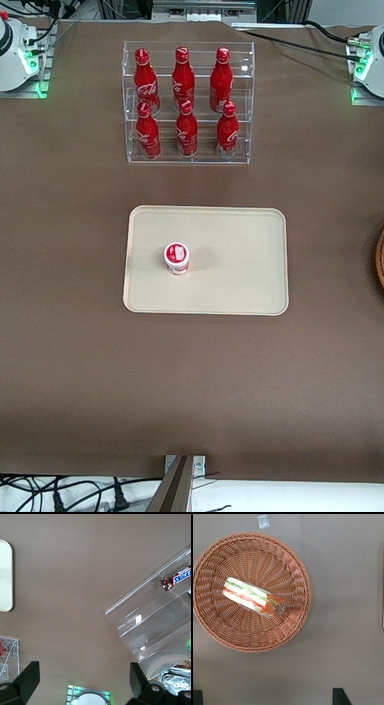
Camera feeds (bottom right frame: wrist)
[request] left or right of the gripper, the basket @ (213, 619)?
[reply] Left
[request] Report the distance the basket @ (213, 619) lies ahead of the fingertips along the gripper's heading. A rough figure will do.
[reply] 41 centimeters
